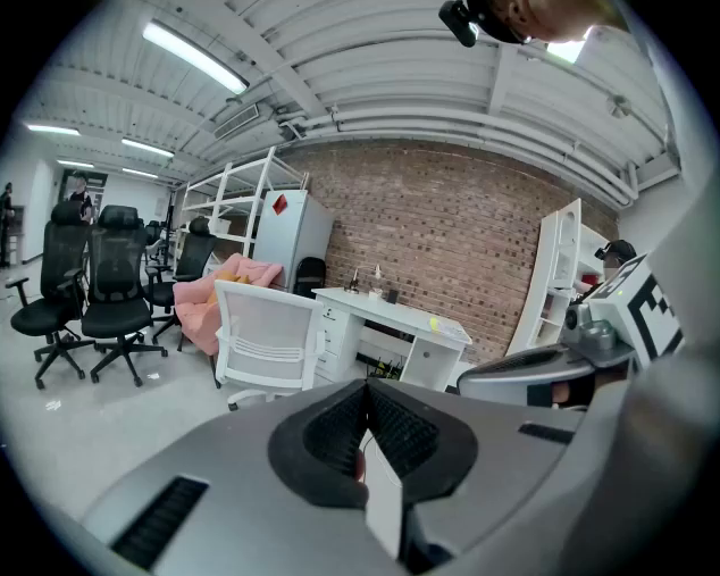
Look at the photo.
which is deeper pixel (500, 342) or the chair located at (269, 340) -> pixel (500, 342)
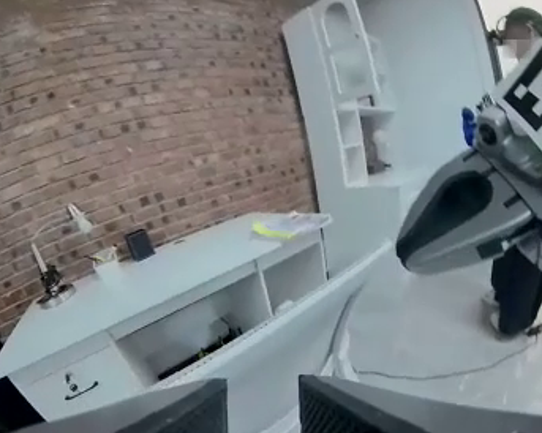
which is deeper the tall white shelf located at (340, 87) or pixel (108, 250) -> the tall white shelf located at (340, 87)
